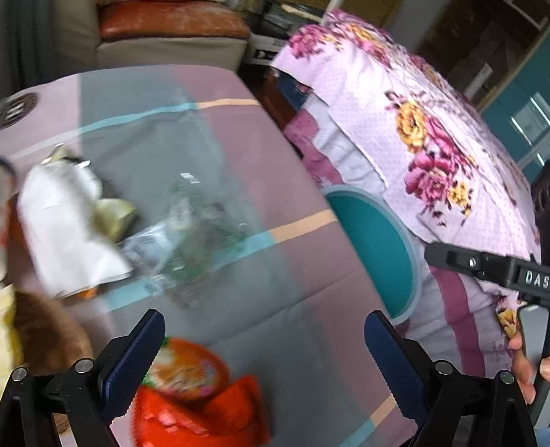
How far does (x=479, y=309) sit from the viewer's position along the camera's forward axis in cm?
38.6

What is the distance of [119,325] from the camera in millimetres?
157

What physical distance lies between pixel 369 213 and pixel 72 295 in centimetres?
45.8

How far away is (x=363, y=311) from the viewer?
243 millimetres

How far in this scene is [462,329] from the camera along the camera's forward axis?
42.2 centimetres

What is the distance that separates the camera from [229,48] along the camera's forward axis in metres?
0.947

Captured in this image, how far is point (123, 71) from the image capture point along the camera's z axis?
30.4 centimetres

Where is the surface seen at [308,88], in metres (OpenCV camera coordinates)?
(0.098, -0.389, 0.672)

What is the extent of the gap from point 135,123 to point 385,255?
0.467 meters

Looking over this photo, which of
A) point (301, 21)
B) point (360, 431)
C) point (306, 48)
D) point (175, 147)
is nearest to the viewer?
point (360, 431)

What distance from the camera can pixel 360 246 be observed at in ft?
1.662

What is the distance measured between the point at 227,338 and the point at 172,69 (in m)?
0.401

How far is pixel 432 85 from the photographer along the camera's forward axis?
0.749 metres

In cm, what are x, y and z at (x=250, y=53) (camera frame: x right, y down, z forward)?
(-12.9, -97.4, 125.1)

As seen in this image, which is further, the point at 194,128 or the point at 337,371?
the point at 194,128

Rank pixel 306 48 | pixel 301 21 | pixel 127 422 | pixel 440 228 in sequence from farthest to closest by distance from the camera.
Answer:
pixel 301 21 > pixel 306 48 > pixel 440 228 > pixel 127 422

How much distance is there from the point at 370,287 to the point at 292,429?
0.166 m

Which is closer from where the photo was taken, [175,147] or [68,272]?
[68,272]

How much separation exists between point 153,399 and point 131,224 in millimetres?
145

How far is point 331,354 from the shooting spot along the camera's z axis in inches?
8.15

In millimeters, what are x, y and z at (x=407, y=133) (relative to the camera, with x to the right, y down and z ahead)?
(284, -196, 481)

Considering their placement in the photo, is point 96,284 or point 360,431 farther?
point 360,431

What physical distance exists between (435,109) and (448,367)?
0.677 meters
